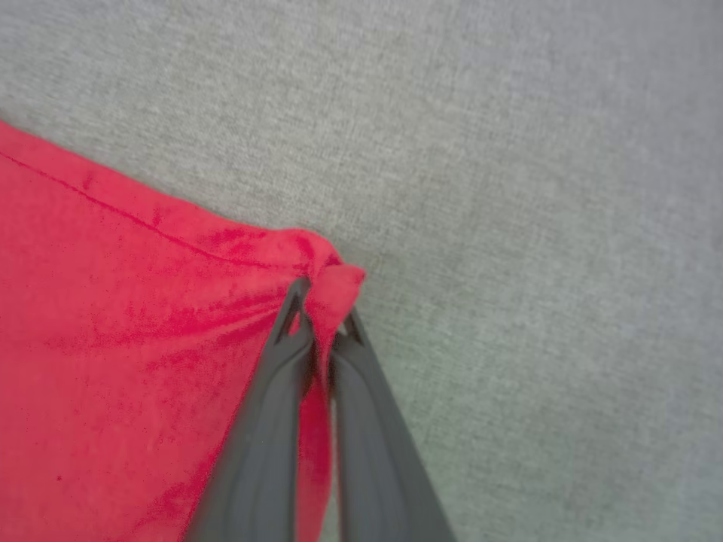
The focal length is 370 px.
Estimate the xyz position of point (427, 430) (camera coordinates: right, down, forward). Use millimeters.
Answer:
(20, 50, 118)

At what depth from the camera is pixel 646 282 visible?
0.136 meters

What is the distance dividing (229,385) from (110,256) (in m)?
0.054

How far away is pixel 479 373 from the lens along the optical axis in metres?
0.122

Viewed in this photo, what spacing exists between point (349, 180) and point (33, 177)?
3.95 inches

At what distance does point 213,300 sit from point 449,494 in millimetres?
95

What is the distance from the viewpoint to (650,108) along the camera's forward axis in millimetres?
145

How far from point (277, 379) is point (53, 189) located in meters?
0.098

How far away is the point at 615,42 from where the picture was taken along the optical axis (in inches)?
5.76

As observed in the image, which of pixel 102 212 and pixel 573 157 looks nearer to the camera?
pixel 102 212

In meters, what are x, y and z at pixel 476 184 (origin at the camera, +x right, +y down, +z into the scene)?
(0.038, -0.029, 0.128)

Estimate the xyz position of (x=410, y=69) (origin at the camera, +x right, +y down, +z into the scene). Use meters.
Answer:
(0.017, -0.070, 0.128)

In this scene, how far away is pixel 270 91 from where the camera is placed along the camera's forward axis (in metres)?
0.118

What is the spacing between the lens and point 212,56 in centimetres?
11.6

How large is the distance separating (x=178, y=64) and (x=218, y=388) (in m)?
0.106

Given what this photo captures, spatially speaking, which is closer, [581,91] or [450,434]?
[450,434]

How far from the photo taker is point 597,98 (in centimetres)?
14.1

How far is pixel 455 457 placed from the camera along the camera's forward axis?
0.119 metres

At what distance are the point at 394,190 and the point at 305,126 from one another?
0.118 ft

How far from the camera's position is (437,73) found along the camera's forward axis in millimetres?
130

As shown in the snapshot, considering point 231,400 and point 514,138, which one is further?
point 514,138
